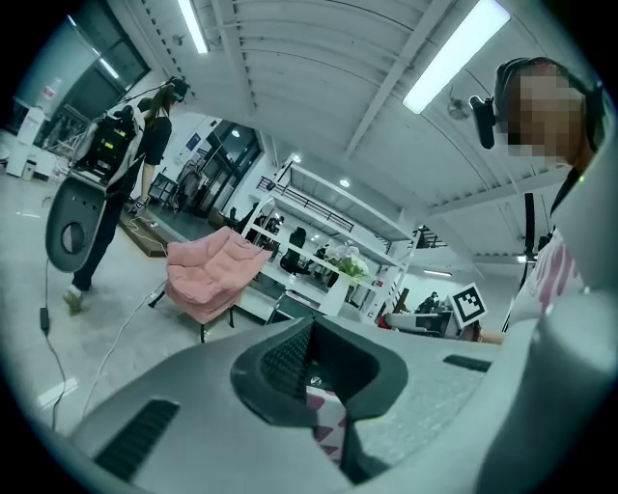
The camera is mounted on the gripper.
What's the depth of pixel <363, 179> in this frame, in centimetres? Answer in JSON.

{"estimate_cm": 234.9}

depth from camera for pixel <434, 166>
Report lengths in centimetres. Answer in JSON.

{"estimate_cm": 157.4}

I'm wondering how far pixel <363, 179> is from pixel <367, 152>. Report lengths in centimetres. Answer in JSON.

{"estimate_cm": 46.3}

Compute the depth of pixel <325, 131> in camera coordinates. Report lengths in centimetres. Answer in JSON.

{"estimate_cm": 204.4}

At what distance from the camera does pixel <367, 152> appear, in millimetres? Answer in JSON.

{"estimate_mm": 2080}

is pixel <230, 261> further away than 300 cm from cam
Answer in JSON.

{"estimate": false}

